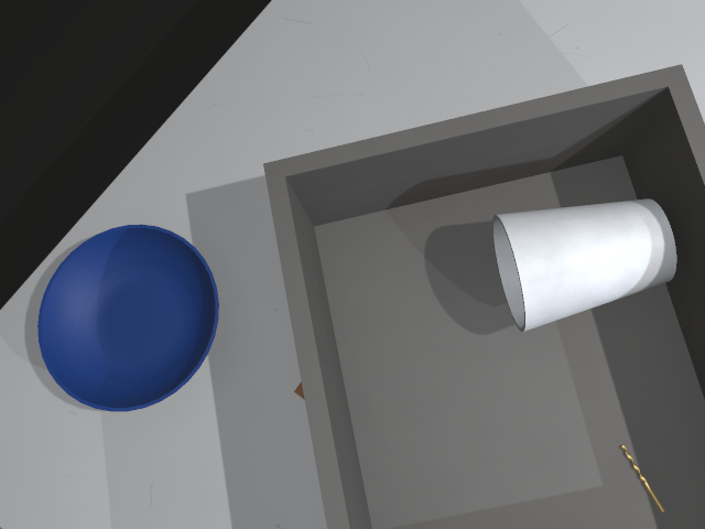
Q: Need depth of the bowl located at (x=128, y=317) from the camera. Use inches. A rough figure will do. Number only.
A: 23
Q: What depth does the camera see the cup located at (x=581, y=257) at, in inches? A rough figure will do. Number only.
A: 18
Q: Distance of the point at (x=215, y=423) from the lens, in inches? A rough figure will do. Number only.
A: 22
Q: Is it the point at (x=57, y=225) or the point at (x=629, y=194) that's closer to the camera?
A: point at (x=629, y=194)
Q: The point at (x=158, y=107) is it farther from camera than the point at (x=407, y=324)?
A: yes
